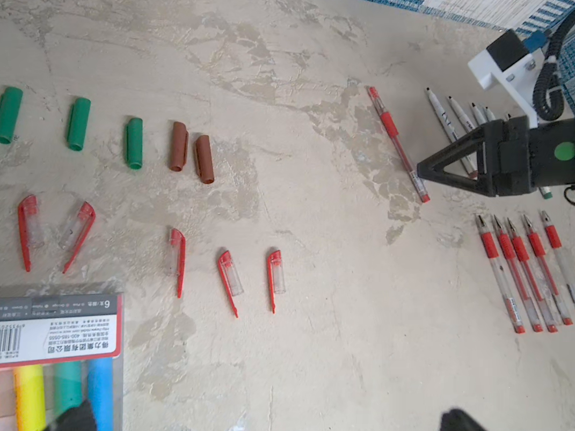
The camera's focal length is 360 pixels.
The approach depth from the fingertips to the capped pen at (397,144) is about 36.8 centimeters.
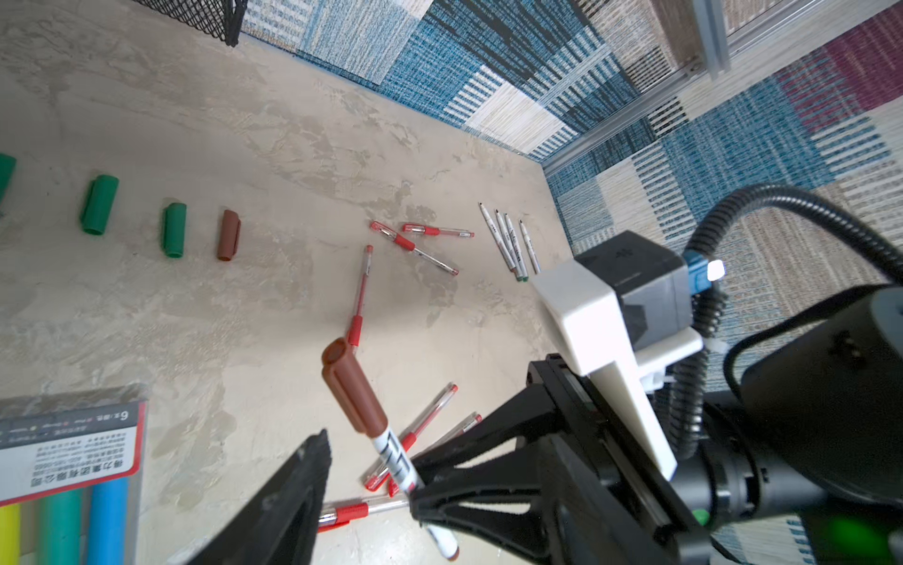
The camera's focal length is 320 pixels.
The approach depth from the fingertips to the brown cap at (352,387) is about 2.4 centimeters.
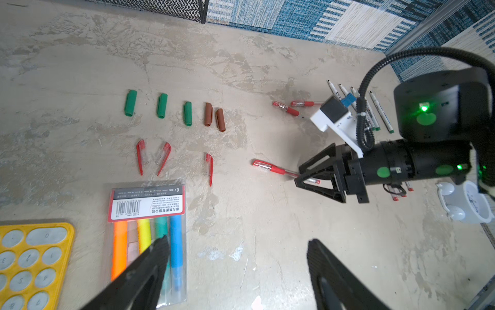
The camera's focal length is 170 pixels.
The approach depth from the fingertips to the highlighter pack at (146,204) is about 11.3 centimeters.
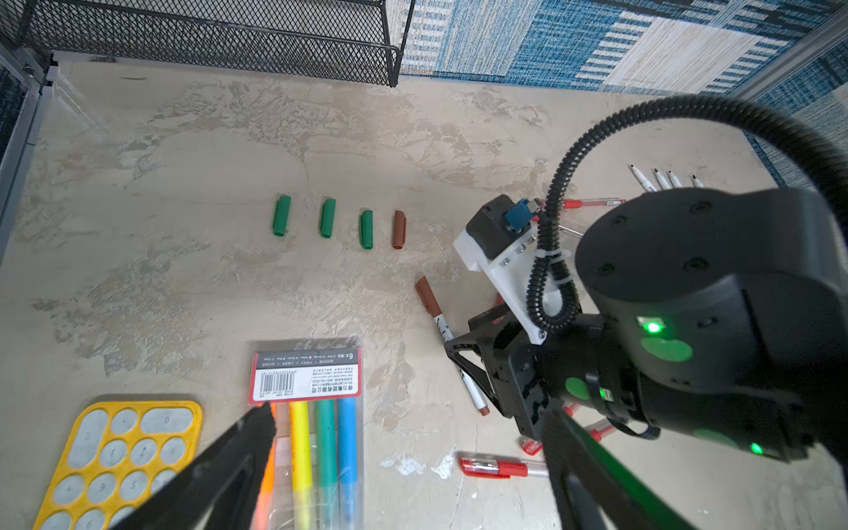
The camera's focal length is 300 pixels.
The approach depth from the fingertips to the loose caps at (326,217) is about 24.5 centimeters.
